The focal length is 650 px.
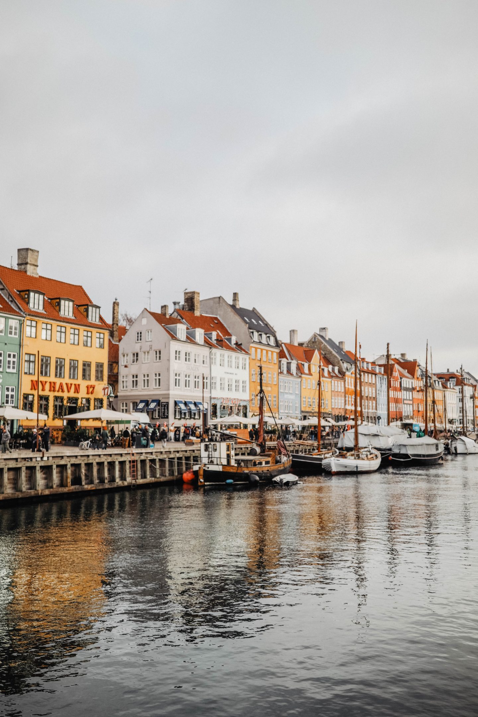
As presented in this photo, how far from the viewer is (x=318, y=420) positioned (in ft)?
229

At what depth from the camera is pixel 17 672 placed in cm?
1142

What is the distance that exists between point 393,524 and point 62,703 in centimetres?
1932

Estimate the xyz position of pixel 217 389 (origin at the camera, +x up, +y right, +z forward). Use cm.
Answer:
(-356, -244, 7544)

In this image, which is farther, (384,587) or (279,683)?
(384,587)

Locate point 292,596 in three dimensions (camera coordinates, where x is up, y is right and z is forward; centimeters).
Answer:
(-581, 130, 1591)

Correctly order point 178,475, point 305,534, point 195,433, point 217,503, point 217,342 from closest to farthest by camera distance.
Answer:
point 305,534 < point 217,503 < point 178,475 < point 195,433 < point 217,342

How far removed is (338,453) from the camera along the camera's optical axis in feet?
202

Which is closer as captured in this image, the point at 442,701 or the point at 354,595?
the point at 442,701

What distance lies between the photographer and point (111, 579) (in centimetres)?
1736

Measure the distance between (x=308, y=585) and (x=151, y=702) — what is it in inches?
287

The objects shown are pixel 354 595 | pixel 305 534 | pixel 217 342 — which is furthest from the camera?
pixel 217 342

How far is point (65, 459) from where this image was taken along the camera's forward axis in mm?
35750

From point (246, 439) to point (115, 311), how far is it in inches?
1066

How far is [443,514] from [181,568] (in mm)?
15891

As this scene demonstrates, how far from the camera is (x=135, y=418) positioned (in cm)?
4553

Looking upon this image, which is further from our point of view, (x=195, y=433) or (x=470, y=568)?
(x=195, y=433)

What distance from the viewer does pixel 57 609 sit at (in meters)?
14.8

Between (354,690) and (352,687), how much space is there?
0.39 ft

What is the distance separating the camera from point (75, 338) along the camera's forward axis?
57.9 metres

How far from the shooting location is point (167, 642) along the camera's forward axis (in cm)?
1276

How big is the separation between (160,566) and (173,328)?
5083 cm

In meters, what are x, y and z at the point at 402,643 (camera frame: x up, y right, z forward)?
(-5.59, 3.21, 12.77)
